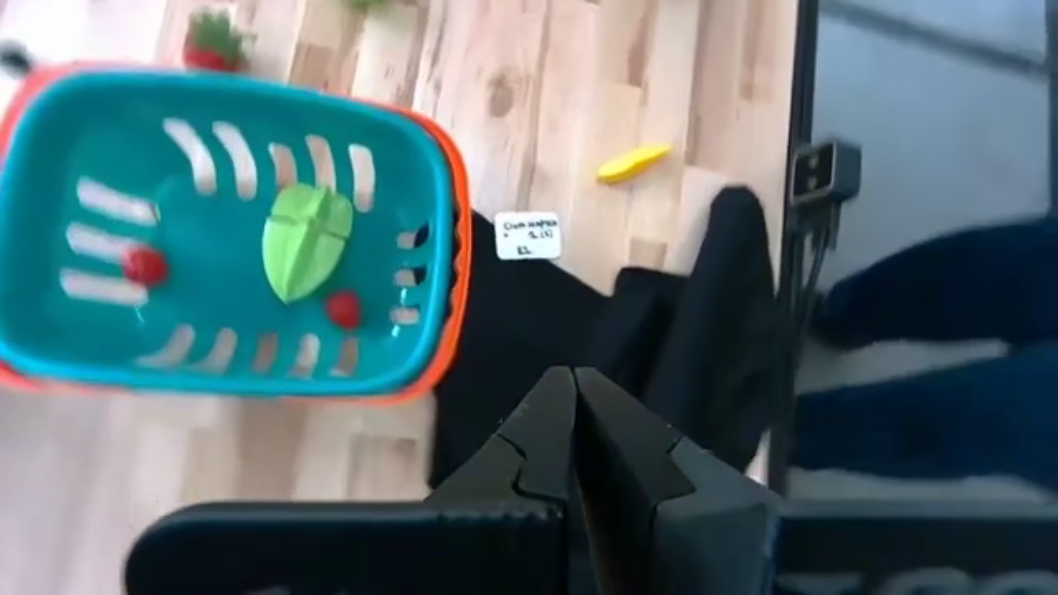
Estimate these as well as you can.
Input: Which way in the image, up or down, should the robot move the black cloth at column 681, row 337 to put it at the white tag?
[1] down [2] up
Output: 2
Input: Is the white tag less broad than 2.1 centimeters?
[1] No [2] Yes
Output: 1
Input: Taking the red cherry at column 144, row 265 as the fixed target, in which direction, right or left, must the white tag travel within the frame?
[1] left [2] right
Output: 1
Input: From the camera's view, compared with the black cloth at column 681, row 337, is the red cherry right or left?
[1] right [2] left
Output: 2
